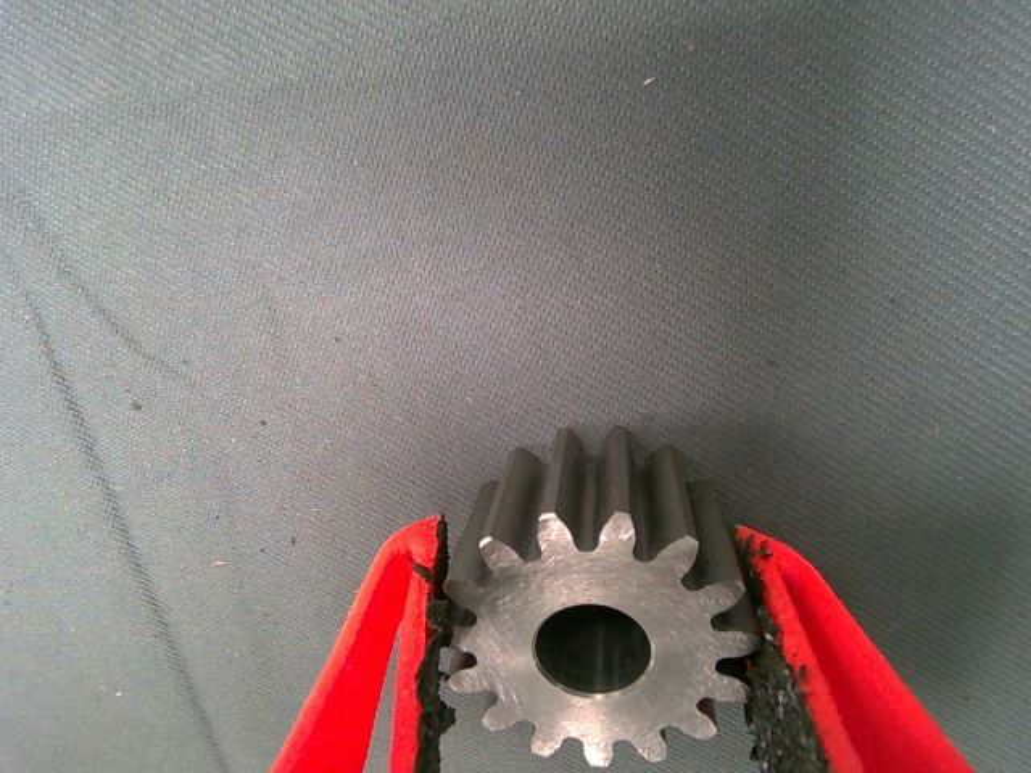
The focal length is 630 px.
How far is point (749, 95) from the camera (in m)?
0.079
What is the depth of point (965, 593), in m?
0.100
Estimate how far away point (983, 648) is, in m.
0.103
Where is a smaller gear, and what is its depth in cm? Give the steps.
Location: (596, 646)
Edges: (459, 604), (743, 590)
Size in pixels = √((743 - 459)² + (604 - 590)²) = 284 px
Actual size ≈ 3.5 cm
Distance = focal length × actual size / size in pixels = 630 × 3.5 / 284 = 7.8 cm
